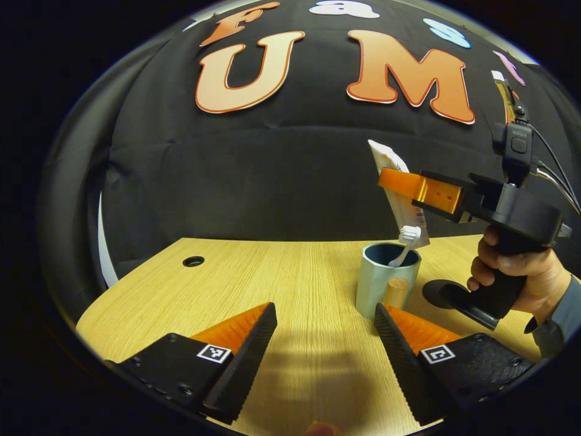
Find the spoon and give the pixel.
spoon not found
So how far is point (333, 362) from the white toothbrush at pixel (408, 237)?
roughly 7.1 inches
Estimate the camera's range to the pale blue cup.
roughly 7.9 inches
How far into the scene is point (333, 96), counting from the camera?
roughly 14.1 inches
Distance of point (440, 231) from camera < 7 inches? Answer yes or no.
no
